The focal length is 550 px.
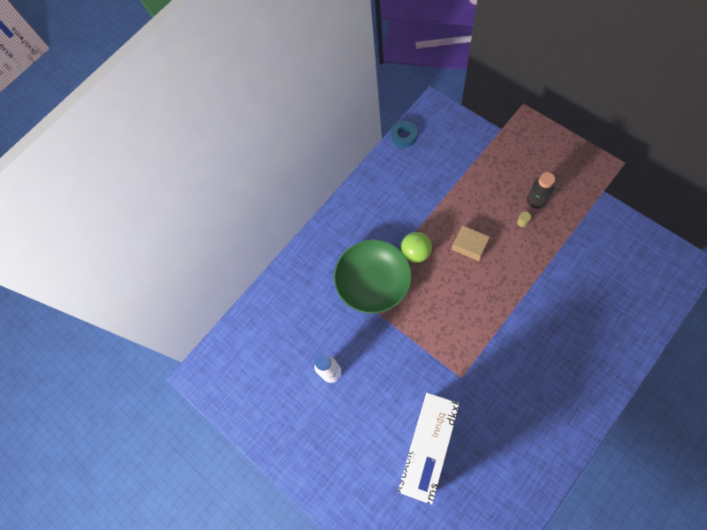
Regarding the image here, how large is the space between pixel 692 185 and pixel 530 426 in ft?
2.393

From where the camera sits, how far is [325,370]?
40.65 inches

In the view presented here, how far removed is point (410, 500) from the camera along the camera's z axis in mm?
1054

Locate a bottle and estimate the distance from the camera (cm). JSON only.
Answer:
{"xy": [327, 367], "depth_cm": 102.1}

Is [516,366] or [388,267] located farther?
[388,267]

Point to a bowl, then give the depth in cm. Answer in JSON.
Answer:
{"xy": [372, 276], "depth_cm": 120.8}

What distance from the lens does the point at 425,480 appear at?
2.874ft

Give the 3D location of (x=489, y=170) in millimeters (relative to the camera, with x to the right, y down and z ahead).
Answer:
(316, -219, 1272)

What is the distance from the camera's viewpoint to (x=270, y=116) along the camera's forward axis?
4.054ft

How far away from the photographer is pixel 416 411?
43.63 inches

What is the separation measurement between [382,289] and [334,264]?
0.124 meters

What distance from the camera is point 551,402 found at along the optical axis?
109.0cm

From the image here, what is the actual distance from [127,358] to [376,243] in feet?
3.782

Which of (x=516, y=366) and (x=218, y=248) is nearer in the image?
(x=516, y=366)

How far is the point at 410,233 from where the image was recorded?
3.900 ft

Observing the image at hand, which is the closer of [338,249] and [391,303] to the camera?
[391,303]

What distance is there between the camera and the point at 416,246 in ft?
3.814

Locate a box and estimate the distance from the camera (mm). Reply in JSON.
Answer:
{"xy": [470, 243], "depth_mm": 1186}

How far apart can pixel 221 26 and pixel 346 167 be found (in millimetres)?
820

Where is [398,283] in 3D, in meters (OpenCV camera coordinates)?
(0.097, 0.041, 1.191)
